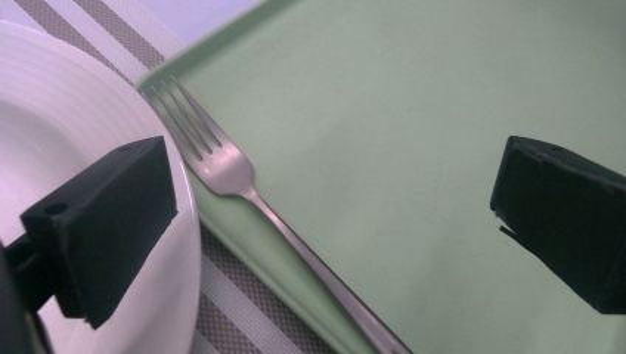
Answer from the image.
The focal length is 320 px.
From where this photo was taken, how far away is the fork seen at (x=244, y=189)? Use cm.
15.7 cm.
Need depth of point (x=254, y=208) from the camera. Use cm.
15.6 cm.
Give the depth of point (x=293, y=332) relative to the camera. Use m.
0.141 m.
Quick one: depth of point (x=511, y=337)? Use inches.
6.1 in.
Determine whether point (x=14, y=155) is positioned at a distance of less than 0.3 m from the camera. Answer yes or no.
Yes.
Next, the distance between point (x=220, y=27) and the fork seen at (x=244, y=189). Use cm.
9.6 cm.
